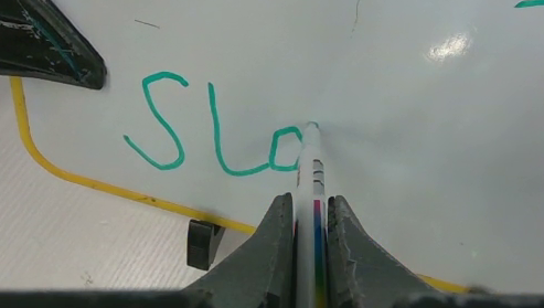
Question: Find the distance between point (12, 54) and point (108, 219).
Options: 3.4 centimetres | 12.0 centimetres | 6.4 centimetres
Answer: 12.0 centimetres

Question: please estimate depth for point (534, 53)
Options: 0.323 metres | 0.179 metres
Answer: 0.179 metres

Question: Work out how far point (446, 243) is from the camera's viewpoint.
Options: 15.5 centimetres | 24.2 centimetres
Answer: 24.2 centimetres

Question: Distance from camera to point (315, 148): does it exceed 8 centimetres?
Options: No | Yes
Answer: Yes

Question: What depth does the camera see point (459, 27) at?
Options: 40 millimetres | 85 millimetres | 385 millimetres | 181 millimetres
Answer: 181 millimetres

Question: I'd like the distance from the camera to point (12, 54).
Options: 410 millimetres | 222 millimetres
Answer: 222 millimetres

